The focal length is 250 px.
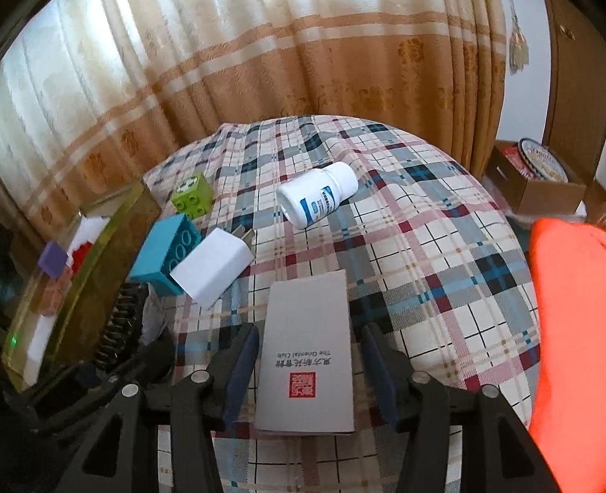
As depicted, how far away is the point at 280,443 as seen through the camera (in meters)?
0.090

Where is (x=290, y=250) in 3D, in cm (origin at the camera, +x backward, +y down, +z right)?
(-17.6, 0.3, -0.9)

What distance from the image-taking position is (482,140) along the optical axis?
54.1cm

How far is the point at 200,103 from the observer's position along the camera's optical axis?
0.477 metres

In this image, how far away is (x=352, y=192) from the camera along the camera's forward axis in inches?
7.26

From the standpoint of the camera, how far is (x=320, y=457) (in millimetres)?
80

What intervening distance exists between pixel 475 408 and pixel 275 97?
577 millimetres

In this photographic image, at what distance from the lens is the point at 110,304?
18.3 centimetres

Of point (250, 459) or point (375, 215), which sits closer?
point (250, 459)

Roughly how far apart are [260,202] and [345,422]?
0.194 metres

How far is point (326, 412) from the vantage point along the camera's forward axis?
0.076 meters

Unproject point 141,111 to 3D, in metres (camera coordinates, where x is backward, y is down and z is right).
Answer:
(-0.476, -0.362, -0.422)

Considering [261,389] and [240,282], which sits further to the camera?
[240,282]

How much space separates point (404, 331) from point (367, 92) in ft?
2.081

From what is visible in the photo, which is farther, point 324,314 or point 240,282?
point 240,282

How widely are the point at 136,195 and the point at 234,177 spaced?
12.1cm

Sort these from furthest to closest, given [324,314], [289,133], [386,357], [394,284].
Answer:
[289,133]
[394,284]
[324,314]
[386,357]

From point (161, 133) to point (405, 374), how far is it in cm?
68.3

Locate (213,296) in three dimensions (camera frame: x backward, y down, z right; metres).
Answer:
(-0.156, 0.033, -0.060)

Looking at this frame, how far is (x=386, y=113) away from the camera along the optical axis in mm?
582

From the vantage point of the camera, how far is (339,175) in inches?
6.88

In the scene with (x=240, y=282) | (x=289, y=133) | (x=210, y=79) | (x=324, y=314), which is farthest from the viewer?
(x=210, y=79)

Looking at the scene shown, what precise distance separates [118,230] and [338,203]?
21.9 centimetres
